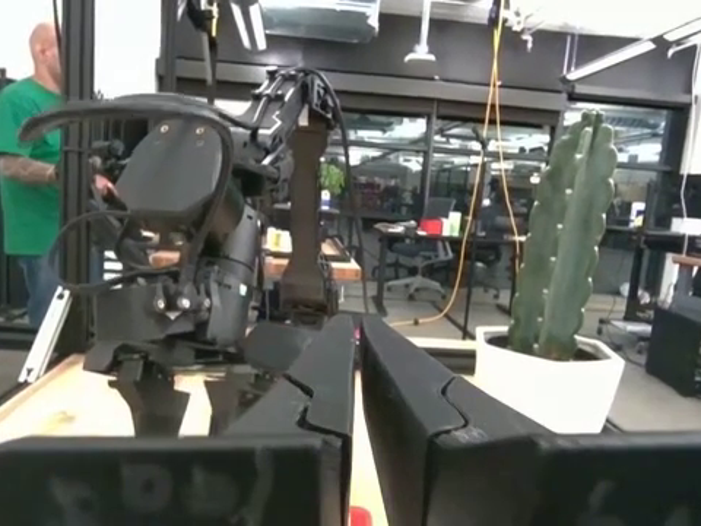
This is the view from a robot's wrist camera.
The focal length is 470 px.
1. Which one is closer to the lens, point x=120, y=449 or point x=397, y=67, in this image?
Point x=120, y=449
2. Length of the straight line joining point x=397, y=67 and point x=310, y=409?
4.83 m
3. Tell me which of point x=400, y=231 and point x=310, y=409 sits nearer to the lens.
Point x=310, y=409
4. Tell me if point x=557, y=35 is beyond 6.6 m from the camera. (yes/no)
No
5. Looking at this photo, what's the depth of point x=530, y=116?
4.62 m
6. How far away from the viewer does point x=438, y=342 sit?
0.89 m
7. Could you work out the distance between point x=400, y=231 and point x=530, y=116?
1.78 m
